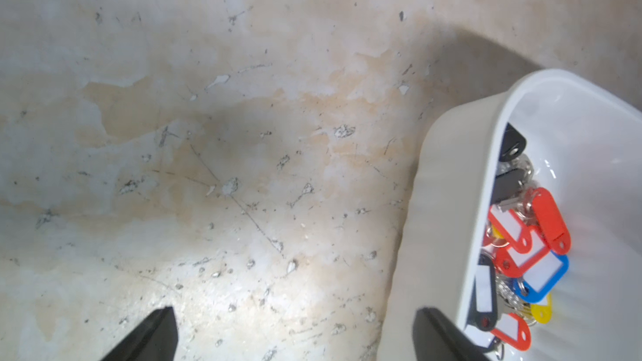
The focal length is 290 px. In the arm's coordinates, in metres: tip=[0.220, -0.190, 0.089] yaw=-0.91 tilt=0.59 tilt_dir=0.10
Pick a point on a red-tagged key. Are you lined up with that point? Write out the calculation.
Red-tagged key: pixel (544, 206)
Going straight down, the gripper lands at: (259, 252)
Error right in the picture ≈ 0.218 m
Error up in the picture ≈ 0.015 m
Picture right, in the arm's axes = (cos(yaw), sin(yaw)) = (cos(-0.91), sin(-0.91)) = (0.614, -0.790)
Picture up, in the arm's axes = (-sin(yaw), cos(yaw)) = (0.790, 0.614)
Move = error right × picture right + error up × picture up = 0.218 × (0.614, -0.790) + 0.015 × (0.790, 0.614) = (0.146, -0.163) m
New position = tip + move = (0.220, -0.190) + (0.146, -0.163) = (0.366, -0.353) m
Distance to move = √(0.146² + (-0.163)²) = 0.219 m
Lined up (within 0.02 m)? 0.219 ≥ 0.02, so no
